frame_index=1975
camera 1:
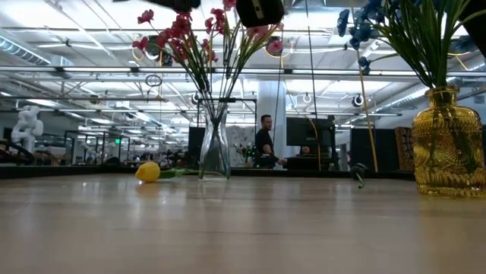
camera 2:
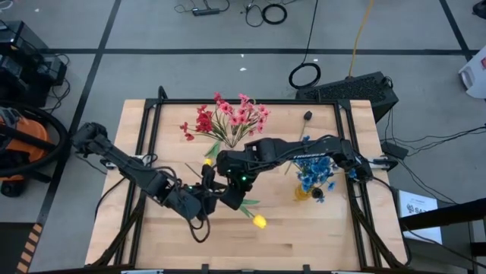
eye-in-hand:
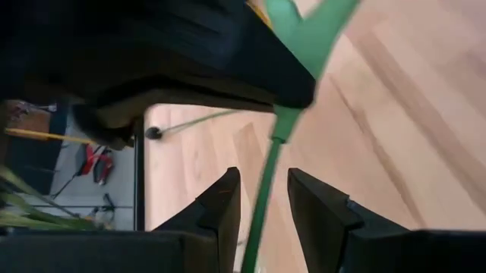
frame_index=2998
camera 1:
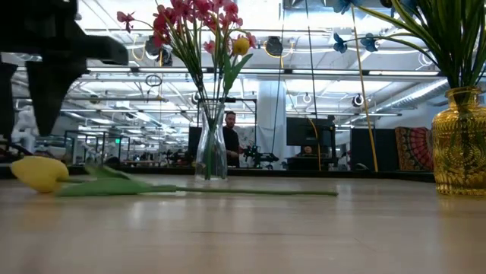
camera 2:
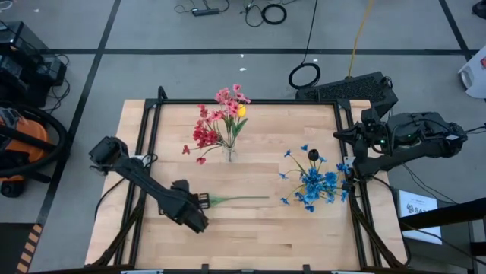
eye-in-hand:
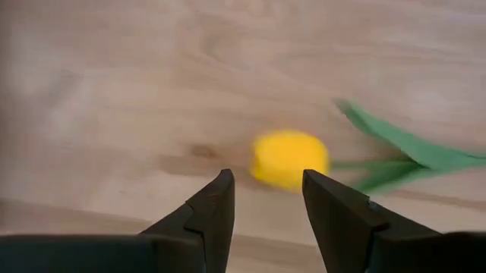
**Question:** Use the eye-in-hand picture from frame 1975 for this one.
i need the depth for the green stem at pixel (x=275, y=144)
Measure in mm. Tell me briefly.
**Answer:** 85 millimeters or so.

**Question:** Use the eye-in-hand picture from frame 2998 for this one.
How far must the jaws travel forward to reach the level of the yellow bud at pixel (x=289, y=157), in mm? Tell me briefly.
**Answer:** Estimated 28 millimeters.

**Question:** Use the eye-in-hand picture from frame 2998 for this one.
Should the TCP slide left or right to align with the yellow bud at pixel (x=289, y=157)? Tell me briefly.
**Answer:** Right.

